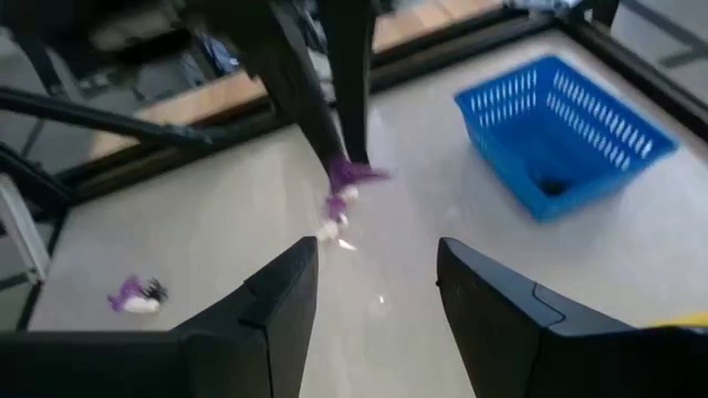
Q1. So is the blue basket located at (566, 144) left of the fingers, or right of them?
A1. Right.

Q2. How much further along its pointing direction must the tool tip go to reach the level of the blue basket? No need to be exact.
A2. 26 cm.

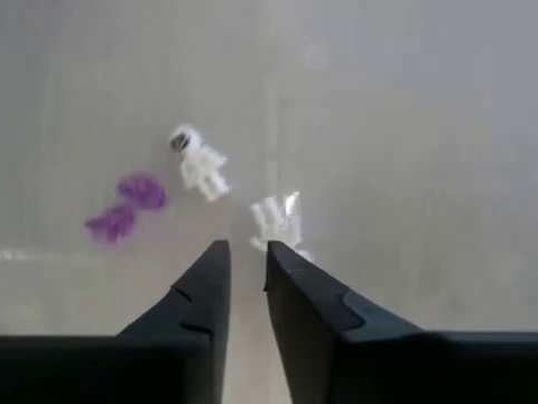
Q3. So is the white skeleton located at (202, 163) left of the fingers, or right of them?
A3. Left.

Q4. How much further along its pointing direction must the tool tip go to reach the level of the white skeleton located at (202, 163)? No need to be exact.
A4. 5 cm.

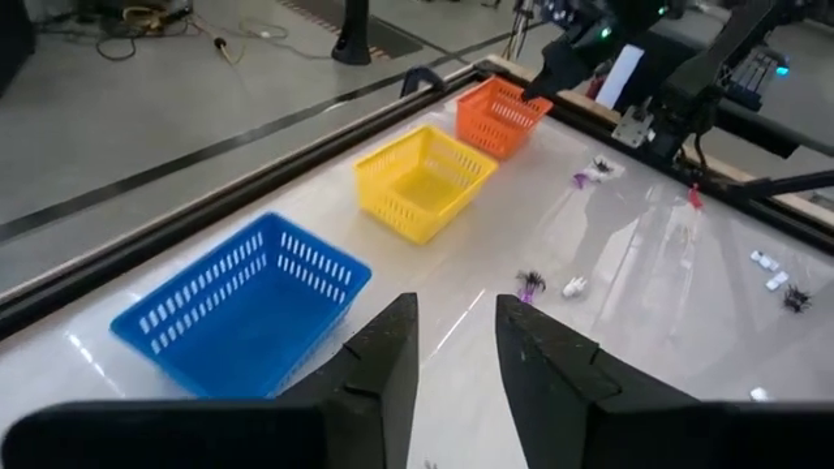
Q5. So is the blue basket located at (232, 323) left of the fingers, or right of them?
A5. Left.

Q6. How much further along its pointing direction must the tool tip go to reach the level of the blue basket? No need to be exact.
A6. 21 cm.

